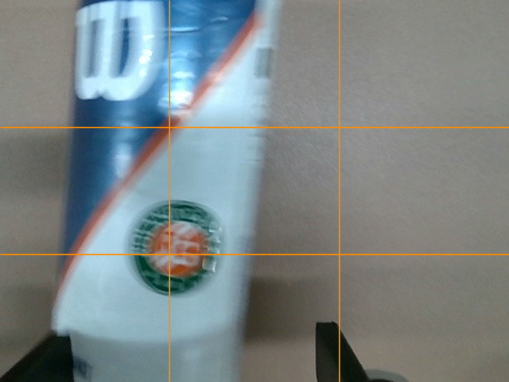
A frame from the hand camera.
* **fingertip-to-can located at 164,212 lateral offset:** 0.7 centimeters to the left
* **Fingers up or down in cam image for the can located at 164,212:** Up
